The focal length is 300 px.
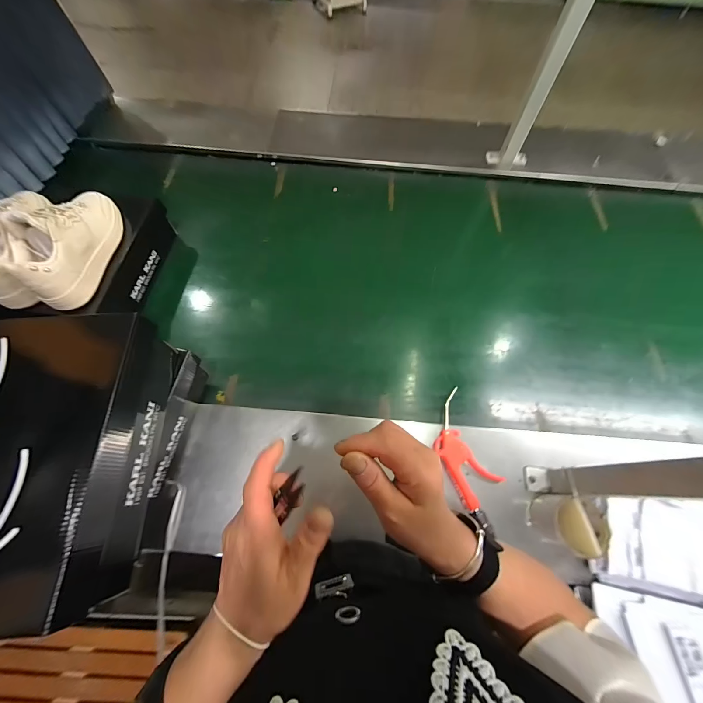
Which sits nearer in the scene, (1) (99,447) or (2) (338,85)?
(1) (99,447)

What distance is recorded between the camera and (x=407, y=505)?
0.216 m

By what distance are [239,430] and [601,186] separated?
3.914 feet

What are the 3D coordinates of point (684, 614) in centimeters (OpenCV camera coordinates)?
(46.6, 36.8, 42.2)

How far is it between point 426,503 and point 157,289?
2.491 feet

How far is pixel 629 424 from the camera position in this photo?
0.617 meters

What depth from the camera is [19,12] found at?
66.0cm

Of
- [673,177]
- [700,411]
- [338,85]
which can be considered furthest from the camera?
[338,85]

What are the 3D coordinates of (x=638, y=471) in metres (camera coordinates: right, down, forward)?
(0.363, 0.152, 0.383)

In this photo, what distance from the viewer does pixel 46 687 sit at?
1.682 feet

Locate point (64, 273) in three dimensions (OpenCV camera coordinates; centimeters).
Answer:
(-48.2, -13.2, 50.6)

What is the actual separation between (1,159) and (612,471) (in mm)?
1282

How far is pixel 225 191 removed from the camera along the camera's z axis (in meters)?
0.878

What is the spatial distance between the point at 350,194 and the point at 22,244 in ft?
2.315

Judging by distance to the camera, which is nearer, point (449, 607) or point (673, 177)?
point (449, 607)

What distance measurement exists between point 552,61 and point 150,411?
105.4 cm

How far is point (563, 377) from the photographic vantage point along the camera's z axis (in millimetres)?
626

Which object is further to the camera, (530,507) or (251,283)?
(251,283)

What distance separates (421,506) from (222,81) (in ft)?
8.663

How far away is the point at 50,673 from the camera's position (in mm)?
519

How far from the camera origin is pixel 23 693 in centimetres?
50.8

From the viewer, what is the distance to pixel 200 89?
1904mm

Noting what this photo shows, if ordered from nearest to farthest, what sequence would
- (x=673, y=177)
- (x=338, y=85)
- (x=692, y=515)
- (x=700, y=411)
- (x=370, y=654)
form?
(x=370, y=654)
(x=692, y=515)
(x=700, y=411)
(x=673, y=177)
(x=338, y=85)
